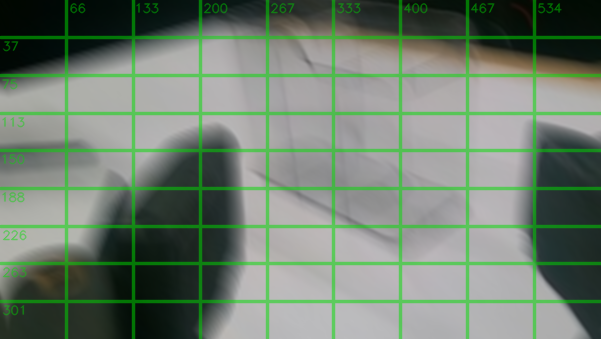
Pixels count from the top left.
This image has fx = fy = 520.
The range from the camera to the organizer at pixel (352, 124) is 24.2 cm.
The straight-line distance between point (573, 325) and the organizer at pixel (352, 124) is 12.5 cm.
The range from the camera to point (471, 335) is 20.5 cm.
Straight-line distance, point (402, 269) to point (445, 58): 10.8 cm.
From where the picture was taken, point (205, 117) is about 44.1 cm away.
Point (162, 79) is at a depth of 54.5 cm.
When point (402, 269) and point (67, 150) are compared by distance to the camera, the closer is point (402, 269).
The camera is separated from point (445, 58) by 25.6 cm.
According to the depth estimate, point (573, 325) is 20.2 cm from the camera.
